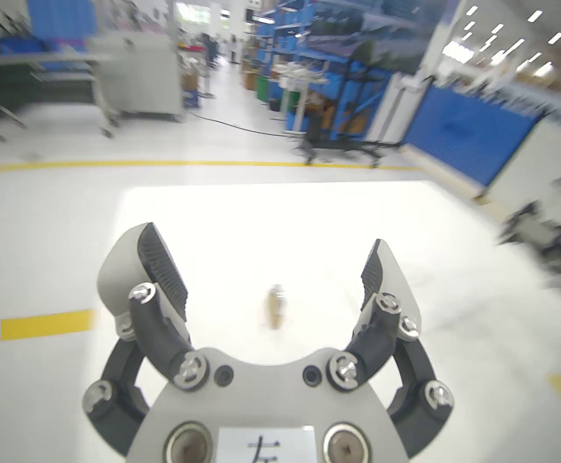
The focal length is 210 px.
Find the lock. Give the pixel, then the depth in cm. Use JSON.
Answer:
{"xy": [275, 307], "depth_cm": 28.0}

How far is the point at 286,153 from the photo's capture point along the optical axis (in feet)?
8.733

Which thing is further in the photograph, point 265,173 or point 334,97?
point 334,97

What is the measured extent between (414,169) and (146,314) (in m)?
3.889

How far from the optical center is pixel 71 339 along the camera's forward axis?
801 millimetres

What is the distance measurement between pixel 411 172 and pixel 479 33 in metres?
2.230

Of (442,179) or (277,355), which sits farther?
(442,179)

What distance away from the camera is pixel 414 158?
341.0 centimetres

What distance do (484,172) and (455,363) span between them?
3.579m

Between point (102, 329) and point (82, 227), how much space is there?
1.422m

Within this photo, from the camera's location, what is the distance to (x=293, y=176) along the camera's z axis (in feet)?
7.414

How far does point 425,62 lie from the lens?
8.881 feet

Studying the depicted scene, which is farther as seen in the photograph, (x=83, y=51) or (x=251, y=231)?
(x=83, y=51)

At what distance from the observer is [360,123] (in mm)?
3081

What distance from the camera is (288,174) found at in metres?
2.254

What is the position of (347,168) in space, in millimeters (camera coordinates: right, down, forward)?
(962, -820, 2655)

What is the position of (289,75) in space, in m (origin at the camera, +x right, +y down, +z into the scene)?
(0.213, -1.919, 2.491)

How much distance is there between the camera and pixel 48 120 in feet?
7.542
